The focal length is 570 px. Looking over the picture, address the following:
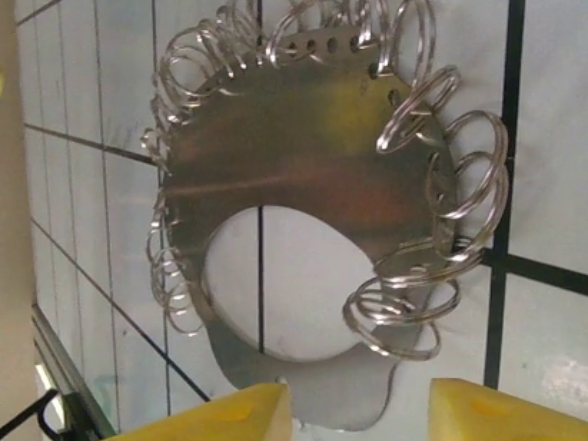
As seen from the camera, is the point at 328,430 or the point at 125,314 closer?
the point at 328,430

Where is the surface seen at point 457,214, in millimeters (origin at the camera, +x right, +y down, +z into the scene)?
(35, -1, 118)

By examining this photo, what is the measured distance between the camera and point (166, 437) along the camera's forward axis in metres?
0.07

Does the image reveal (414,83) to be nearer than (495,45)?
No

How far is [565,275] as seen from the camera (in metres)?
0.10

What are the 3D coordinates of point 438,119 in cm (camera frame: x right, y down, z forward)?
(3.2, -2.2, 12.2)

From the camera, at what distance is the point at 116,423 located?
0.41m

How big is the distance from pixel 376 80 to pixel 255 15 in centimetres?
6.8

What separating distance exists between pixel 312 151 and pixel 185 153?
9.2cm

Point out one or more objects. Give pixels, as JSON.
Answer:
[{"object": "keyring", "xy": [276, 159]}]

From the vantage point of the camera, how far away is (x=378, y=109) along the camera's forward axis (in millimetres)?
136

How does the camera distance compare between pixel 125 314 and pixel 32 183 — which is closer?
pixel 125 314

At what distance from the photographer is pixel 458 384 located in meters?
0.08

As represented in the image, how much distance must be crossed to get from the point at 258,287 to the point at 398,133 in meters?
0.09

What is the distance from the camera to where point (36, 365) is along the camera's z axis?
71.2cm

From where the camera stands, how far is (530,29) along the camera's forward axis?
100 mm

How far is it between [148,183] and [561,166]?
232mm

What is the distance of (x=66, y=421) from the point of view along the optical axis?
20.61 inches
